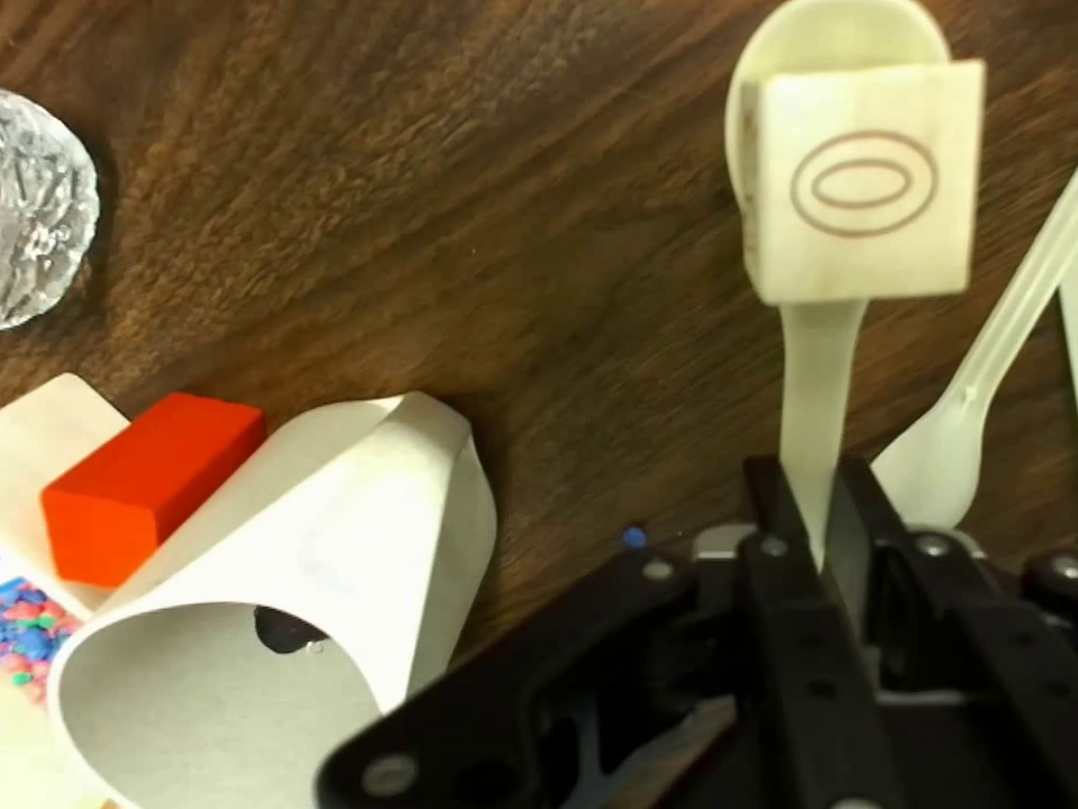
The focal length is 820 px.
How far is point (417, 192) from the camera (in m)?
0.228
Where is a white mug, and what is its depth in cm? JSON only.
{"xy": [330, 506], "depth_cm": 17.5}
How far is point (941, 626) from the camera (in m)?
0.106
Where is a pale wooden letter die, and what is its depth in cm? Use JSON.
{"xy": [866, 185], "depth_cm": 12.5}
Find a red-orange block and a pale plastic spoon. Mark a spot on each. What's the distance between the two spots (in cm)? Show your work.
Red-orange block: pixel (153, 484), depth ≈ 22.0 cm
Pale plastic spoon: pixel (816, 388), depth ≈ 16.1 cm
Gap across the image ≈ 16.8 cm
Depth gap = 22.0 - 16.1 = 5.9 cm
Distance = √(gap across the image² + depth gap²) = √(16.8² + 5.9²) = 17.8 cm
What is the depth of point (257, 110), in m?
0.221
